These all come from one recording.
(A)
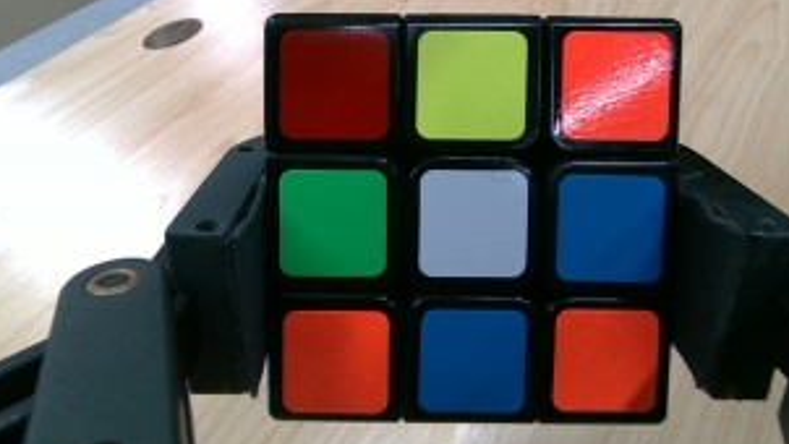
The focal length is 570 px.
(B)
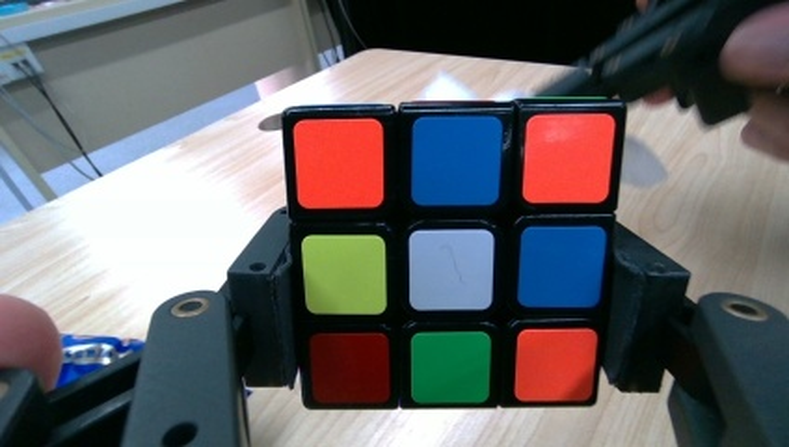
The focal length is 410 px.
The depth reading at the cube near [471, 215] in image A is eighty millimetres.
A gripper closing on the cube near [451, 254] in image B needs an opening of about sixty millimetres.
